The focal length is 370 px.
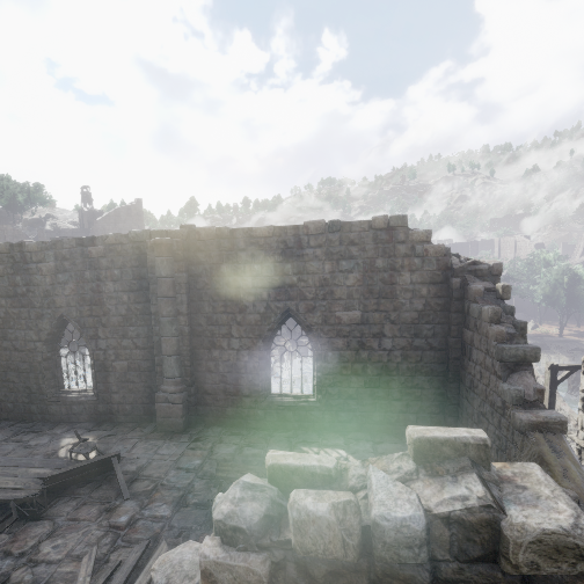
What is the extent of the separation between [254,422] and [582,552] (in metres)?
11.2

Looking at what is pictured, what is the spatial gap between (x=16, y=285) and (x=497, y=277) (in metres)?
16.3

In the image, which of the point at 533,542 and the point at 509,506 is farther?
the point at 509,506

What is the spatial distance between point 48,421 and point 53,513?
660 cm

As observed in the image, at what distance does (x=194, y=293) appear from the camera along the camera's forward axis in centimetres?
1251

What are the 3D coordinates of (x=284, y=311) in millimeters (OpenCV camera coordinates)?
(-279, 666, 12183)

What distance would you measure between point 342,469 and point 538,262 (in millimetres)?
57242

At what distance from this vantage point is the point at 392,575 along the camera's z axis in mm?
2553

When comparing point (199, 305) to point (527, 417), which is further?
point (199, 305)

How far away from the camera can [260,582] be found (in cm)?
256

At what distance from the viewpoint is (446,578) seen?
2.52 meters

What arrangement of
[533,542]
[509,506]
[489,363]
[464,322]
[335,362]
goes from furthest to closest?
1. [335,362]
2. [464,322]
3. [489,363]
4. [509,506]
5. [533,542]

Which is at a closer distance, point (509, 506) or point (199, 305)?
point (509, 506)

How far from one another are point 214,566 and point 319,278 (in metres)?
9.84

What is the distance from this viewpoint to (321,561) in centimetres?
259

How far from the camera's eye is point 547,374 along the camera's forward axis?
1483 centimetres

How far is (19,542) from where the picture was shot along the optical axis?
7200 mm

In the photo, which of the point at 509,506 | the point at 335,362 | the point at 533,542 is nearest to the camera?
the point at 533,542

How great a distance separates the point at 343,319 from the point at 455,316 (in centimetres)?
331

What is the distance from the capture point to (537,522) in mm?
2390

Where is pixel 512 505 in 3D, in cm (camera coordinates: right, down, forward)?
(149, 146, 255)

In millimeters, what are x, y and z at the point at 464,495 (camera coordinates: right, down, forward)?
(1174, 1404, 2557)

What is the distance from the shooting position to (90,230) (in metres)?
75.6
